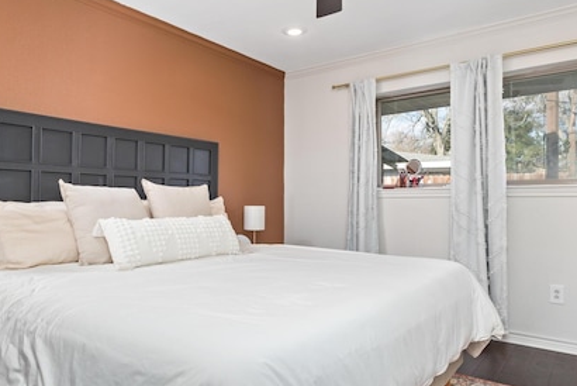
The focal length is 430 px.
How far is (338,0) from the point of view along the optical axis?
2.36 m

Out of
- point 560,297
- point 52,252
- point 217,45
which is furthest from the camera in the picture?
point 217,45

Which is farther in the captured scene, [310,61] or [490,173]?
[310,61]

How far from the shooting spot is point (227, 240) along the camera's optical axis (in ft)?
8.95

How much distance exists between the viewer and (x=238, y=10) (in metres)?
3.25

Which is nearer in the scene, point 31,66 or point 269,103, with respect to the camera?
point 31,66

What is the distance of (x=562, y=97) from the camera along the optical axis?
345cm

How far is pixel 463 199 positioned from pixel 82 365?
3.15 m

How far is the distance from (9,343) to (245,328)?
929 millimetres

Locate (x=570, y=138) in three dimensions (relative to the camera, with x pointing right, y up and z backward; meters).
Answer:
(2.13, 0.40, -3.40)

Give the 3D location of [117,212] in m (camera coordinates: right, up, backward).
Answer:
(-1.02, -0.11, -2.50)

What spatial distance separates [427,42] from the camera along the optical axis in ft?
12.8

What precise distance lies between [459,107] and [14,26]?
10.6 feet

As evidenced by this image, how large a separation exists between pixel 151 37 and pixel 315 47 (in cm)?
148

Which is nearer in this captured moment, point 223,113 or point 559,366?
point 559,366

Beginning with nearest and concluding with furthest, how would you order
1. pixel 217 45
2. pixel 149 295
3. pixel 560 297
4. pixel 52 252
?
pixel 149 295, pixel 52 252, pixel 560 297, pixel 217 45

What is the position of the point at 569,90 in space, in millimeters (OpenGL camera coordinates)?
(2122, 768, -3433)

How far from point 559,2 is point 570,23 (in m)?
0.21

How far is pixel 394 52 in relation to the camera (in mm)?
4082

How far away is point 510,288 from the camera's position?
345cm

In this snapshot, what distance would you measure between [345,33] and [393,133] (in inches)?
42.8

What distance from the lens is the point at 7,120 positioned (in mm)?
2433

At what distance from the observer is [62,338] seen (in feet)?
4.07
